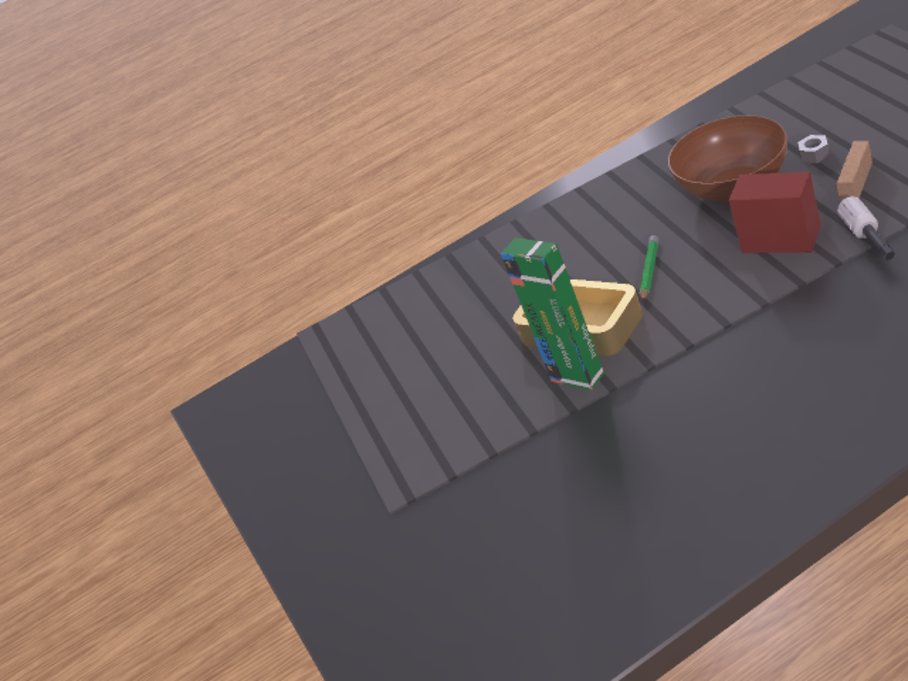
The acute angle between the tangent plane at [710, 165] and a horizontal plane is 40°.
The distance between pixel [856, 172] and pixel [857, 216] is 6.1 centimeters.
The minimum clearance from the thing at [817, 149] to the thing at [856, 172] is 3.1 centimeters.
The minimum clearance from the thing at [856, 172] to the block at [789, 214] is 3.1 centimeters.
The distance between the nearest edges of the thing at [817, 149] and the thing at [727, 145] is 1.9 centimeters.
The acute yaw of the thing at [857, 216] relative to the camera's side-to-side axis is 81°.
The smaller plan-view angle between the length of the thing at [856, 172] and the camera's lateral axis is 63°.
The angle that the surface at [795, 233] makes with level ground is 90°.
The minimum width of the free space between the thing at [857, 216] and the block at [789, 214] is 1.6 centimeters.
